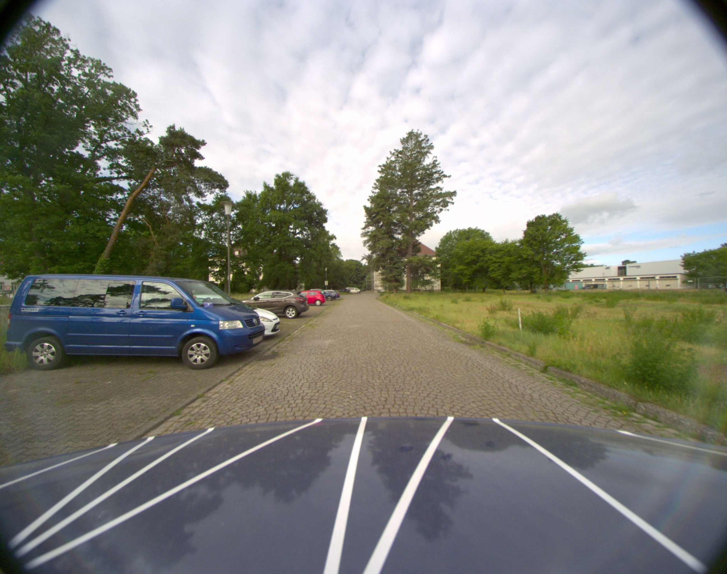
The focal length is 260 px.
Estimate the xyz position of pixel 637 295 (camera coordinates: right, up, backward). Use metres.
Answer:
(26.52, -0.57, -24.84)

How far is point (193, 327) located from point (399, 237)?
48517 millimetres

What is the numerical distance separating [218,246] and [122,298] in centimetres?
3532

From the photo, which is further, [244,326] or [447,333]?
[447,333]

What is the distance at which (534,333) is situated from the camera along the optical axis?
707 centimetres

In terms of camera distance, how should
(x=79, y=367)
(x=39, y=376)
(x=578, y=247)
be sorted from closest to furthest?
1. (x=39, y=376)
2. (x=79, y=367)
3. (x=578, y=247)

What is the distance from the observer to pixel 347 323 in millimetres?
12383

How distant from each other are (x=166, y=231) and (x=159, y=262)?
3.67m

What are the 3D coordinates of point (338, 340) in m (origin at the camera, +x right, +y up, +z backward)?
(-0.87, -1.68, -8.37)

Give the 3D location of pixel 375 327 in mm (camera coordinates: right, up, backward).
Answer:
(431, -1551, -10572)

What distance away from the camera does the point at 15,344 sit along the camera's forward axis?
198 inches

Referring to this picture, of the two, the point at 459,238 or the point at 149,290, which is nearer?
the point at 149,290

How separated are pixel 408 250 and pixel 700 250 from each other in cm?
9942

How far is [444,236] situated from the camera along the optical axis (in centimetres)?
7188

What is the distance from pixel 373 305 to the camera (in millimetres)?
22370

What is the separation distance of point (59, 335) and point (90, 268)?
3376cm

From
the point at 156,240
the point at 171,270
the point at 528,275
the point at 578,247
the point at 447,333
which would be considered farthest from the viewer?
the point at 171,270

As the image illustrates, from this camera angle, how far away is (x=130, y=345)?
5050 mm

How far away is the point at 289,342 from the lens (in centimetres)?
864

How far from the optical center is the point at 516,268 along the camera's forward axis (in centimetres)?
3864

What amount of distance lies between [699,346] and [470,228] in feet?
218

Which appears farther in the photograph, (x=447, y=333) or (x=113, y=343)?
(x=447, y=333)

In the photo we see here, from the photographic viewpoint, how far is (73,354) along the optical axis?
16.6 ft
